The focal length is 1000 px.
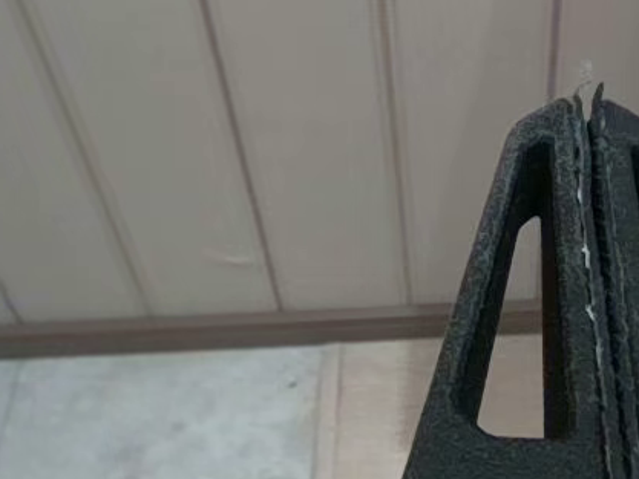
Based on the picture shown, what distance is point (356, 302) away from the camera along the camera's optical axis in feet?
3.15

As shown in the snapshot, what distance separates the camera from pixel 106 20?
0.72m

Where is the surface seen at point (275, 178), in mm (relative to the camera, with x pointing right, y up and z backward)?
(-32, 50, -834)

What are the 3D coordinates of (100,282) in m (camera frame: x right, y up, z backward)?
(-0.191, -0.037, -0.957)

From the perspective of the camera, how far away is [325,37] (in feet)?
2.36

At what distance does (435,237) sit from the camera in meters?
0.88

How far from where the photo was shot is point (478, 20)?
69.3 cm

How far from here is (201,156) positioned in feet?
2.69

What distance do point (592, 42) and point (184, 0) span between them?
0.945 feet

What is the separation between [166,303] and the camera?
97.8 centimetres

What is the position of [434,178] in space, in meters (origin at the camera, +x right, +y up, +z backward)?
(0.097, 0.050, -0.820)

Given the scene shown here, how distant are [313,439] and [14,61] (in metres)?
0.41

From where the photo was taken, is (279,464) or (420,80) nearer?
(420,80)

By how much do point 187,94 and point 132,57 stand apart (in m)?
0.05

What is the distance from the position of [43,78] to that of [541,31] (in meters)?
0.36

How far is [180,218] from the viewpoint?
88.3 centimetres

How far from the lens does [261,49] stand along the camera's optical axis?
0.73 meters

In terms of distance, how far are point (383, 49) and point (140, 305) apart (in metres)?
0.39

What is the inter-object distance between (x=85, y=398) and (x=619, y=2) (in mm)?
617
